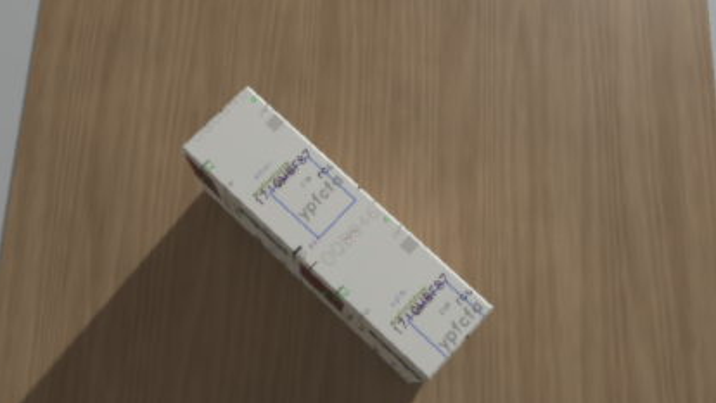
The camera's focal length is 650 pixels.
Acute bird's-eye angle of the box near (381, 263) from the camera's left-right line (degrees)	43°
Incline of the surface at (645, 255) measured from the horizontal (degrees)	0°
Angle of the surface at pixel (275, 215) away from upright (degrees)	90°
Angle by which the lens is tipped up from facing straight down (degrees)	17°
